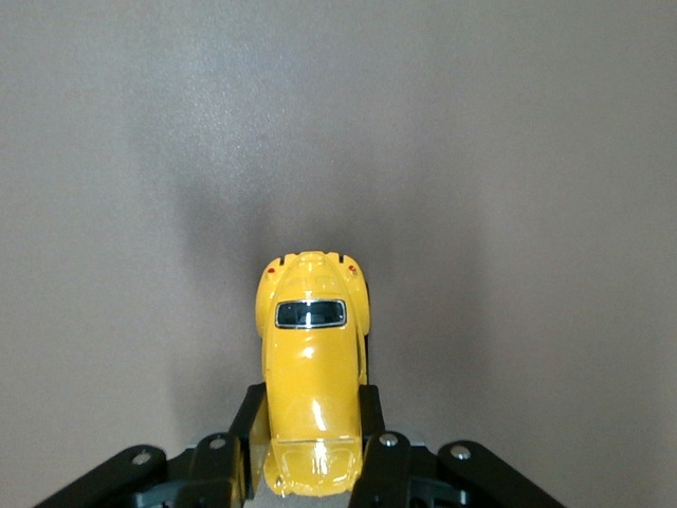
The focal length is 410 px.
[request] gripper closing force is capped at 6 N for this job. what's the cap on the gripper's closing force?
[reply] The closing force is capped at 6 N.
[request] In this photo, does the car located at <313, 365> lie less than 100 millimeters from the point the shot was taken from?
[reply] nope
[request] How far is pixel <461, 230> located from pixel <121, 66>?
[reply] 158 millimeters
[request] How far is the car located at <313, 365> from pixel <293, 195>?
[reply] 71 millimeters
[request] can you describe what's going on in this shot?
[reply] A yellow toy car sits between two black gripper fingers at the bottom of the view. Behind it is a plain grey surface with soft shadows and a faint bright patch toward the upper left. Nothing else is lying around.
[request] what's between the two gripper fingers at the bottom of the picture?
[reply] a yellow toy car
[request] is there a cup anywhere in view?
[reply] No, there's no cup in view.
